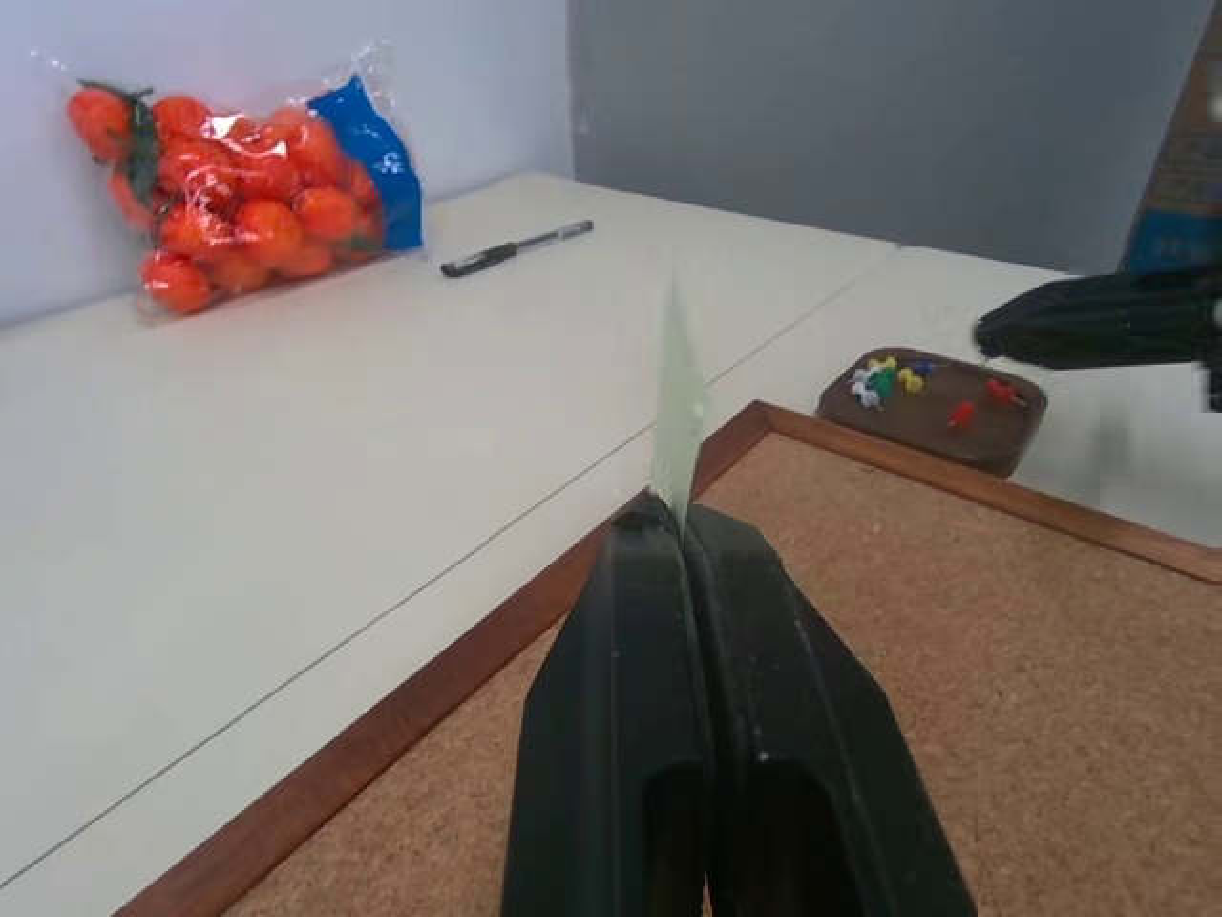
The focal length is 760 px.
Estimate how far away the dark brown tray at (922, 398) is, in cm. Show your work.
Physical size ≈ 8.6 cm
Endpoints: (842, 373), (1031, 434)
Size in pixels = √((1031 - 842)² + (434 - 373)²) = 199 px
Depth = focal length × physical size / size in pixels = 760 × 8.6 / 199 = 32.8 cm
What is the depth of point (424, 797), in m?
0.187
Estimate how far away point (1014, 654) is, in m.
0.219
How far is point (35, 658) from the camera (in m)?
0.242
